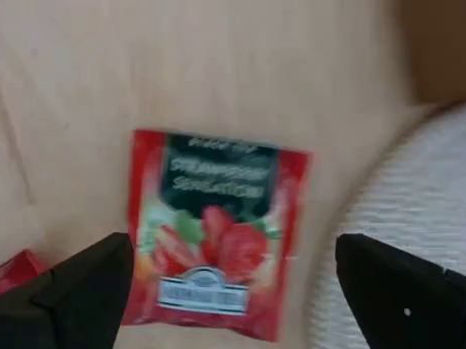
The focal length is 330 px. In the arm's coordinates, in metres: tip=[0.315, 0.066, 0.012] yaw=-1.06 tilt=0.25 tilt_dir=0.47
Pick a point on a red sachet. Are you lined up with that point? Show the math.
Red sachet: at (216, 228)
Where the gripper would land: (230, 229)
Offset right in the picture ≈ -0.006 m
Offset up in the picture ≈ 0.000 m
Picture right, in the arm's axes = (cos(yaw), sin(yaw)) = (cos(-1.06), sin(-1.06)) = (0.489, -0.872)
Picture up, in the arm's axes = (-sin(yaw), cos(yaw)) = (0.872, 0.489)
Move = offset right × picture right + offset up × picture up = -0.006 × (0.489, -0.872) + 0.000 × (0.872, 0.489) = (-0.003, 0.005) m
Target = tip + move = (0.315, 0.066) + (-0.003, 0.005) = (0.312, 0.071) m
Distance to move = √((-0.003)² + 0.005²) = 0.006 m
Lined up (within 0.02 m)? 0.006 < 0.02, so yes
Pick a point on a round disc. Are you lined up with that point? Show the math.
Round disc: at (444, 193)
Where the gripper would land: (230, 229)
Offset right in the picture ≈ 0.083 m
Offset up in the picture ≈ 0.013 m
Picture right, in the arm's axes = (cos(yaw), sin(yaw)) = (cos(-1.06), sin(-1.06)) = (0.489, -0.872)
Picture up, in the arm's axes = (-sin(yaw), cos(yaw)) = (0.872, 0.489)
Move = offset right × picture right + offset up × picture up = 0.083 × (0.489, -0.872) + 0.013 × (0.872, 0.489) = (0.052, -0.066) m
Target = tip + move = (0.315, 0.066) + (0.052, -0.066) = (0.367, 0.000) m
Distance to move = √(0.052² + (-0.066)²) = 0.084 m
Lined up (within 0.02 m)? 0.084 ≥ 0.02, so no
